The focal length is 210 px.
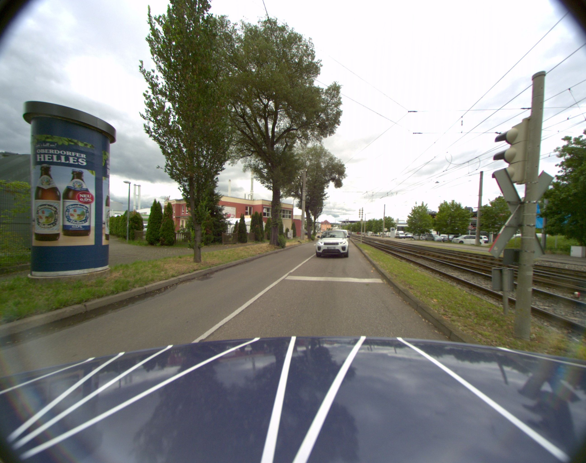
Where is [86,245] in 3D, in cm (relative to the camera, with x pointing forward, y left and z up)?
(514, 519, -30)

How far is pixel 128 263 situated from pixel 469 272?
14.9 m

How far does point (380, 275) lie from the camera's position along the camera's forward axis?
7.15 meters

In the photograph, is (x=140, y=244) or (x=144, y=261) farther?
(x=140, y=244)

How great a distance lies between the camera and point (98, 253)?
5.41 m

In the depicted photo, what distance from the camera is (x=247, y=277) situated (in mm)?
7670

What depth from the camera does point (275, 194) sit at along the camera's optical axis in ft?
54.7

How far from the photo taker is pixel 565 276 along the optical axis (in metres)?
8.89

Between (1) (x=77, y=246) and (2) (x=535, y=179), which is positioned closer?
(2) (x=535, y=179)

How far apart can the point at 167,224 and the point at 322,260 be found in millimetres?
11867

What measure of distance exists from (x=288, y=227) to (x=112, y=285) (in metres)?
38.1

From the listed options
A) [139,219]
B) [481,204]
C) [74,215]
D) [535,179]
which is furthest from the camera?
[481,204]

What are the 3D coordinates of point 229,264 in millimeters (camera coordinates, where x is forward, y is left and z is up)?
(9523, 3000, -1407)

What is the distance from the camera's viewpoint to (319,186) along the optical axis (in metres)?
31.3

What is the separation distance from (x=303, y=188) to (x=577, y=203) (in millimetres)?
25384

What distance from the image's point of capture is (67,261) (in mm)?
4868

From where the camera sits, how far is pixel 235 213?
36760mm

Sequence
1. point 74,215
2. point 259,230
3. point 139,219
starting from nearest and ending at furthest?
point 74,215 < point 139,219 < point 259,230

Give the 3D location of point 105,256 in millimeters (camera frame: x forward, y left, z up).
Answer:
(5714, 5255, -639)

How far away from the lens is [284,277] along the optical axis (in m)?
7.59

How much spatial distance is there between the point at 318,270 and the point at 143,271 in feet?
21.1

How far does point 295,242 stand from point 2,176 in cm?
2223
